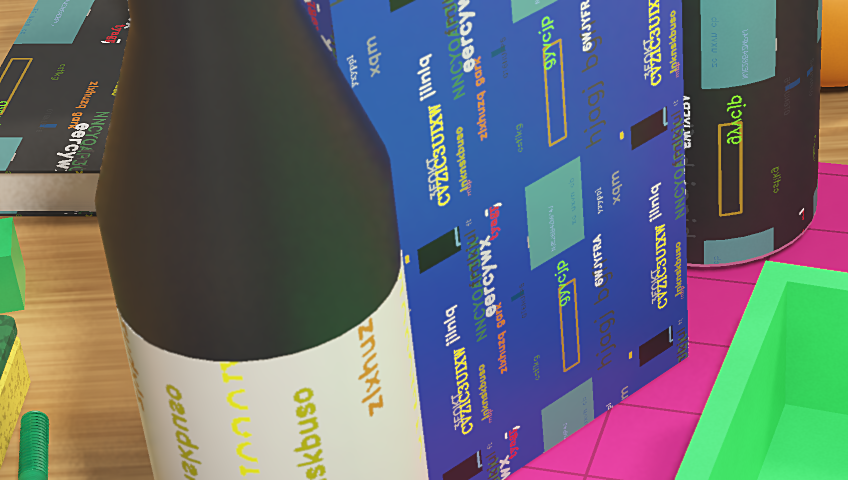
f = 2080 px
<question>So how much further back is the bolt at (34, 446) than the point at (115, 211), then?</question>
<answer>15.3 cm.</answer>
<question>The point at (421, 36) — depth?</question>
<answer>45.7 cm.</answer>
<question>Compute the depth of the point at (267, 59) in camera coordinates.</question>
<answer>38.7 cm.</answer>
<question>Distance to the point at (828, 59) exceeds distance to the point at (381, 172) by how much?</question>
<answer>24.4 cm.</answer>
